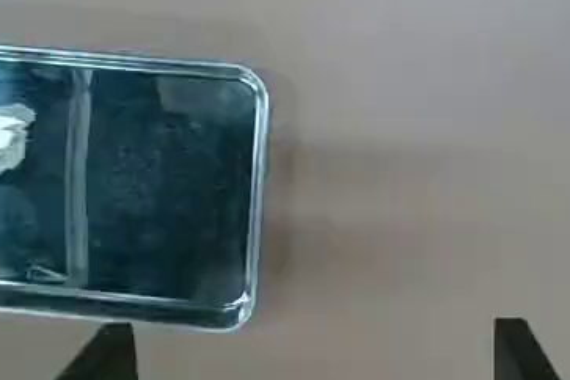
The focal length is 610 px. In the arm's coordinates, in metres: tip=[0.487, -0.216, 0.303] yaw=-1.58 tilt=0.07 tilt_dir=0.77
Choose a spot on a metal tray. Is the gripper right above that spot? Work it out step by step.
Metal tray: at (126, 217)
Going straight down, the gripper lands at: (363, 156)
Gap right in the picture ~ -0.182 m
Gap up in the picture ~ -0.046 m
Picture right, in the arm's axes = (cos(yaw), sin(yaw)) = (cos(-1.58), sin(-1.58)) = (-0.009, -1.000)
Picture up, in the arm's axes = (-sin(yaw), cos(yaw)) = (1.000, -0.009)
Move = gap right * picture right + gap up * picture up = -0.182 * (-0.009, -1.000) + (-0.046) * (1.000, -0.009) = (-0.044, 0.182) m
New position = tip + move = (0.487, -0.216) + (-0.044, 0.182) = (0.443, -0.034) m
Length of the move = sqrt((-0.044)**2 + 0.182**2) = 0.187 m
Lined up (within 0.02 m)? 0.187 >= 0.02, so no
